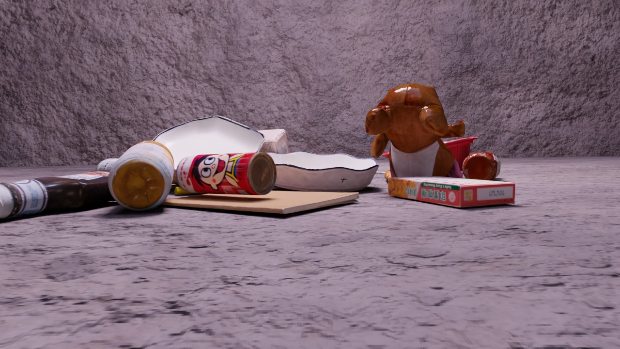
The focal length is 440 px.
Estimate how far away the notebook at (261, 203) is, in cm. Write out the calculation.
Edges: (164, 202), (352, 202)
Physical size ≈ 23.6 cm
Size in pixels = 352 - 164 = 188 px
Distance from the camera = focal length × physical size / size in pixels = 440 × 23.6 / 188 = 55.2 cm
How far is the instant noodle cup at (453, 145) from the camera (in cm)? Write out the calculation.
Edges: (382, 155), (477, 136)
Physical size ≈ 19.8 cm
Size in pixels = √((477 - 382)² + (155 - 136)²) = 97 px
Distance from the camera = focal length × physical size / size in pixels = 440 × 19.8 / 97 = 89.8 cm
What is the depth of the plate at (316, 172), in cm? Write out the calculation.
Edges: (274, 163), (378, 168)
Physical size ≈ 17.5 cm
Size in pixels = √((378 - 274)² + (168 - 163)²) = 104 px
Distance from the camera = focal length × physical size / size in pixels = 440 × 17.5 / 104 = 74.0 cm
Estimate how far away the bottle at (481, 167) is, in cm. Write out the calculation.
Edges: (462, 166), (500, 166)
Physical size ≈ 7.4 cm
Size in pixels = 500 - 462 = 38 px
Distance from the camera = focal length × physical size / size in pixels = 440 × 7.4 / 38 = 85.7 cm
